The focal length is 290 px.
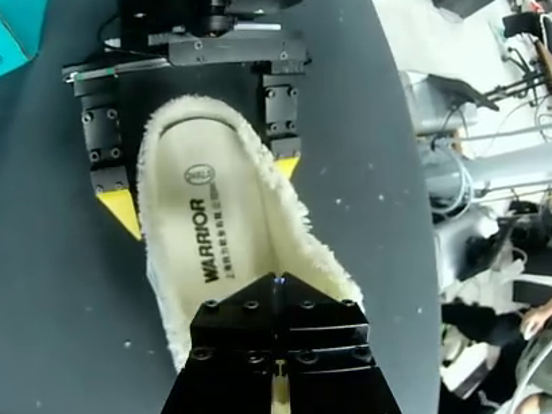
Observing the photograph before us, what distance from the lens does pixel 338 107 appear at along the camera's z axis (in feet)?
0.749

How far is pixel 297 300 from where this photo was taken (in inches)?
3.75

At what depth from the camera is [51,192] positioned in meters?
0.149

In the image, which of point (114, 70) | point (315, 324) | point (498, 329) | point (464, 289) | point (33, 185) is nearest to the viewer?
point (315, 324)

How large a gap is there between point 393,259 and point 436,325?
120 millimetres

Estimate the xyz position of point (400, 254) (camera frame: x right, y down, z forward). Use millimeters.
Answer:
(115, 46, 247)

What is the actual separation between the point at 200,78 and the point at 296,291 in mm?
163

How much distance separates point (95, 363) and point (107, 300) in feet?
0.182

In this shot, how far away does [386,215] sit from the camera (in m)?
0.242

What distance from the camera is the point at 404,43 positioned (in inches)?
50.15

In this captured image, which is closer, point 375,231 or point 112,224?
point 112,224

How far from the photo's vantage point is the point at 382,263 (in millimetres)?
238

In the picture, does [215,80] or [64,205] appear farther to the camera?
[215,80]

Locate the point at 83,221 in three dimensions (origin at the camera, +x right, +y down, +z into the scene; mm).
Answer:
(-127, 13, 158)

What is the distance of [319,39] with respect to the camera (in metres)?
0.226

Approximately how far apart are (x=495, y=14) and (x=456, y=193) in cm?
264.7

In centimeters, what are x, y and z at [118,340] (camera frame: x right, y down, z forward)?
(-10.9, 9.6, 16.1)

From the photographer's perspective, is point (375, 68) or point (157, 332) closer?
point (157, 332)

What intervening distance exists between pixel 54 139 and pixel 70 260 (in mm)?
84

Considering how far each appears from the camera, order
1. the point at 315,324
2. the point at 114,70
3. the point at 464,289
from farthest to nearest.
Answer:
the point at 464,289, the point at 114,70, the point at 315,324

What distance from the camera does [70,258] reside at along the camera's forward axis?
0.153 meters

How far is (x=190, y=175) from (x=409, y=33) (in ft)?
5.676

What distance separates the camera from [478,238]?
2.949ft
